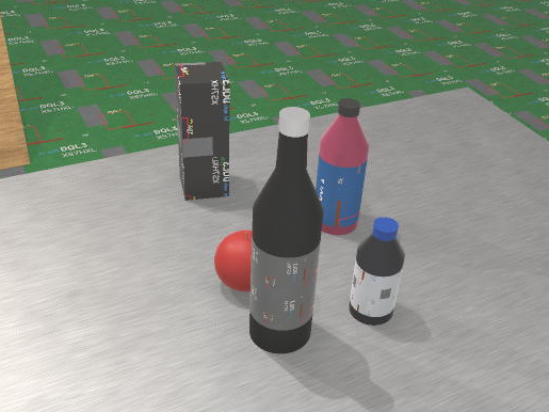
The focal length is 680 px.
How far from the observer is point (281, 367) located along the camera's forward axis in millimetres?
789

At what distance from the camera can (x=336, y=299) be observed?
34.81 inches

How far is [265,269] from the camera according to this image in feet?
2.42

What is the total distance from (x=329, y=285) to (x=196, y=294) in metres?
0.18

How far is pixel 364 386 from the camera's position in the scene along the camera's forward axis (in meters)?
0.77

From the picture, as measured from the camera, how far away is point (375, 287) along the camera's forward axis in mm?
810

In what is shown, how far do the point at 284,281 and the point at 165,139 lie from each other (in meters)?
1.96

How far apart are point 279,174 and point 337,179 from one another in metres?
0.26

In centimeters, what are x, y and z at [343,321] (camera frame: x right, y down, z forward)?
(8.8, 14.7, 85.2)

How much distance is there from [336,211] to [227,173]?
0.18 metres

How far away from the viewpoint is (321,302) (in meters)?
0.88

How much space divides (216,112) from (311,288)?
1.076 feet

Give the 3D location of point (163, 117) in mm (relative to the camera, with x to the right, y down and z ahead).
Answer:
(-440, -351, 2755)

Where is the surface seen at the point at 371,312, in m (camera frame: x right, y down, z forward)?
(0.121, 0.132, 0.835)

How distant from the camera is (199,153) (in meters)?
1.00

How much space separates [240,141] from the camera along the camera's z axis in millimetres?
1196

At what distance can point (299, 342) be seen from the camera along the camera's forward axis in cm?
80.4
